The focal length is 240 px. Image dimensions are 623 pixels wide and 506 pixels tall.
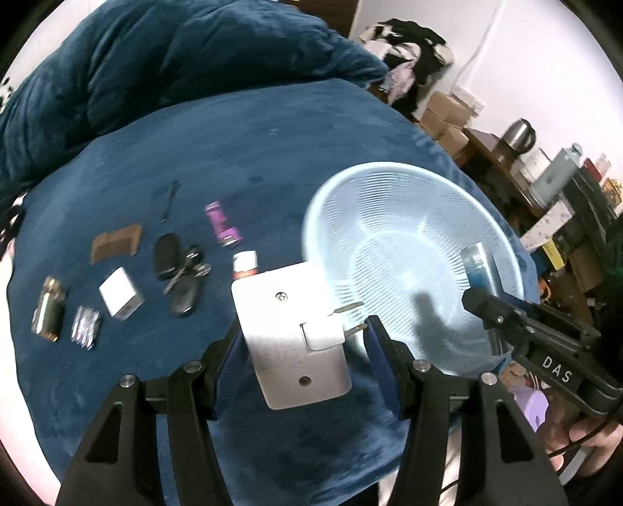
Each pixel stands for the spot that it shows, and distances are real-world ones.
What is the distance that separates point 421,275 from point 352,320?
13.5 cm

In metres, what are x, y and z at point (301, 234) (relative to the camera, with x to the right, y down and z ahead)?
(-0.011, -0.031, 0.298)

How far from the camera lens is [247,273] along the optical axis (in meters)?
0.257

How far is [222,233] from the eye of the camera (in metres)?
0.278

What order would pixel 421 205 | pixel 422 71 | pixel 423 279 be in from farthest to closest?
pixel 422 71 > pixel 421 205 > pixel 423 279

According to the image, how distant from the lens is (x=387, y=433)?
0.190 meters

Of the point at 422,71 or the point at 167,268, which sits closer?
the point at 167,268

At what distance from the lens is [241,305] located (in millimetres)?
99

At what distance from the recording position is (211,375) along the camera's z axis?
2.80 inches

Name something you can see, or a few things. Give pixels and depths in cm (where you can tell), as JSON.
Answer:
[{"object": "cluttered shelf", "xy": [545, 179]}, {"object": "foil packet", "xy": [83, 327]}, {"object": "white plug adapter", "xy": [292, 343], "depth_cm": 9.7}, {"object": "small red-and-white bottle", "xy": [245, 265], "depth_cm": 26.2}, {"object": "white cube charger", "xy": [119, 293], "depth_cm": 21.0}, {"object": "brown comb", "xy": [115, 243], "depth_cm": 26.0}]

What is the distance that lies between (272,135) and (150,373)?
0.435 m

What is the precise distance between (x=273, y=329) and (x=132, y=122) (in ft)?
2.234

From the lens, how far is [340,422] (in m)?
0.193

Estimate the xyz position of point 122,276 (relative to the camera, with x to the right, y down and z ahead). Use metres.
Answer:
(-0.221, 0.019, 0.219)

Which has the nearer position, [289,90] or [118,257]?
[118,257]

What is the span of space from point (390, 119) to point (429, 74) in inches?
48.23

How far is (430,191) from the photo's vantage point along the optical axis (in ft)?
0.963

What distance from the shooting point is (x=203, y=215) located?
0.301 m
